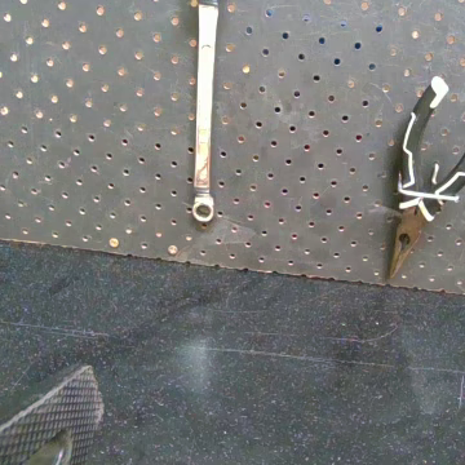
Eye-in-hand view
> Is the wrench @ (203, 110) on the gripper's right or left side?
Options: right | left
left
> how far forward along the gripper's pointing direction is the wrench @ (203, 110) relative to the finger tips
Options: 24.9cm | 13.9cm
24.9cm
